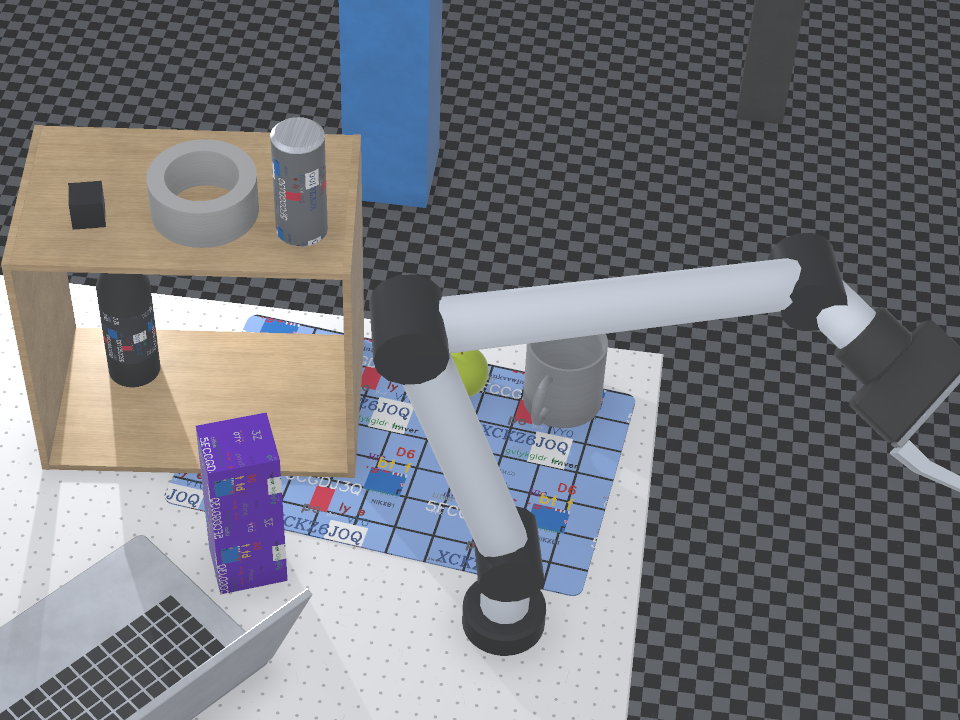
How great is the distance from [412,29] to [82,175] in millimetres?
1371

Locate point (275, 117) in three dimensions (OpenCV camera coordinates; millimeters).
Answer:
(-390, -463, 3875)

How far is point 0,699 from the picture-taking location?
6.744 feet

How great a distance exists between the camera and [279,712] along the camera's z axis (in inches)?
81.48

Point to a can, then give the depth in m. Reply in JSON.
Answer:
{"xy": [299, 181], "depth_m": 1.994}

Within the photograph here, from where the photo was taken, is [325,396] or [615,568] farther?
[325,396]

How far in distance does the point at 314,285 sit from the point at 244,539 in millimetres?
1500

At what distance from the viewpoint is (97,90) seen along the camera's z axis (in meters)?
3.912

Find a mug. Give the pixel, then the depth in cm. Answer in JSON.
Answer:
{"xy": [565, 387], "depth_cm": 228.6}

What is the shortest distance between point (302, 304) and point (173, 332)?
1.136 metres

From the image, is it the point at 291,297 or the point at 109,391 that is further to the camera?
the point at 291,297

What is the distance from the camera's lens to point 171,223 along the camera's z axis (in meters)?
2.045

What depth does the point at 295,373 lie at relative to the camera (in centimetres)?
237.1

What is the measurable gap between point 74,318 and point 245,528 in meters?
0.444

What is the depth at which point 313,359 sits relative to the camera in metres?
2.387

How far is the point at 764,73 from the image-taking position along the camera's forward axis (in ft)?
12.531

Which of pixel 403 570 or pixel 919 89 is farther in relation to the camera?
pixel 919 89

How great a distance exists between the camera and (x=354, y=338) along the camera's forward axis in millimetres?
2167

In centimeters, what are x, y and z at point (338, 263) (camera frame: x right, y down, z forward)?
(-14.3, -9.7, 205.1)
